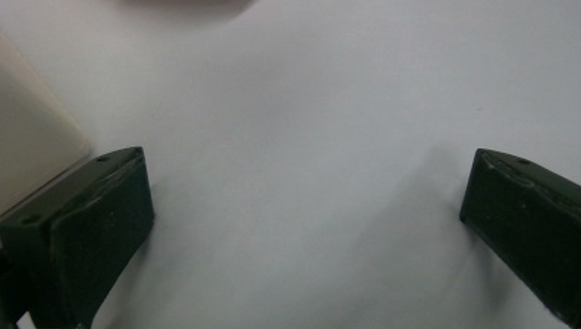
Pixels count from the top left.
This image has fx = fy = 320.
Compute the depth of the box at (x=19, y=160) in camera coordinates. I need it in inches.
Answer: ~3.3 inches.
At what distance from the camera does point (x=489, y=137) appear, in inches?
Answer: ~4.4 inches.
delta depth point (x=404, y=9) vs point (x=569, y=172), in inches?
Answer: ~1.1 inches.
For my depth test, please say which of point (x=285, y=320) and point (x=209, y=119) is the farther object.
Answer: Point (x=209, y=119).
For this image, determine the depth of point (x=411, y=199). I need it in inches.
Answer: ~4.0 inches.
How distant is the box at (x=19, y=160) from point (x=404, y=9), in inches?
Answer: ~5.7 inches.
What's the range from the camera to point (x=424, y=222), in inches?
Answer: ~3.9 inches.
